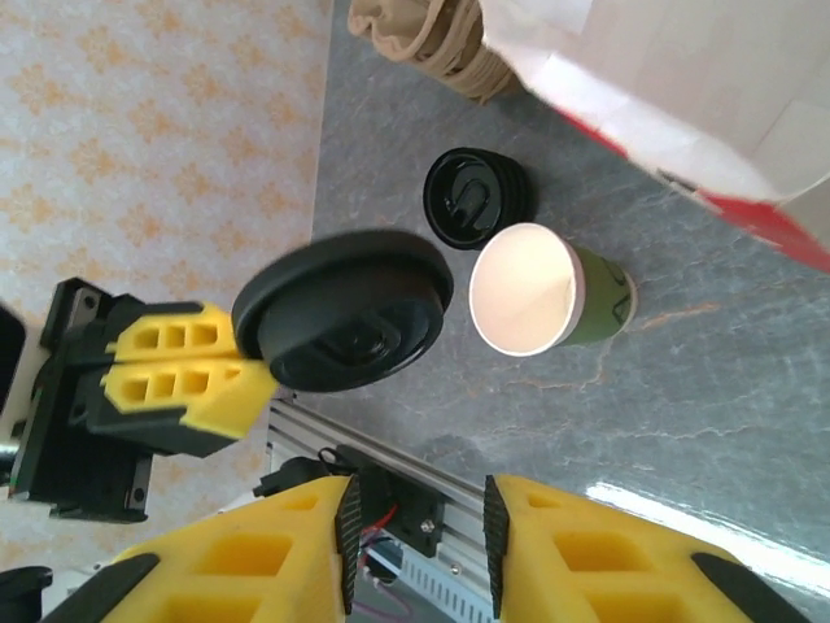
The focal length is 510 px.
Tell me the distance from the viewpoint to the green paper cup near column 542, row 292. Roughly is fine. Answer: 16in
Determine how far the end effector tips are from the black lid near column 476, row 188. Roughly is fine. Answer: 15in
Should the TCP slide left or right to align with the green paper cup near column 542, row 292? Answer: right
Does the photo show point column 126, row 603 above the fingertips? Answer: no
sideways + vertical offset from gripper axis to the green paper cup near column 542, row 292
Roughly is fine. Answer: right 4in, down 4in
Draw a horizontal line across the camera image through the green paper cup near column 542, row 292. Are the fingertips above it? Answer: no
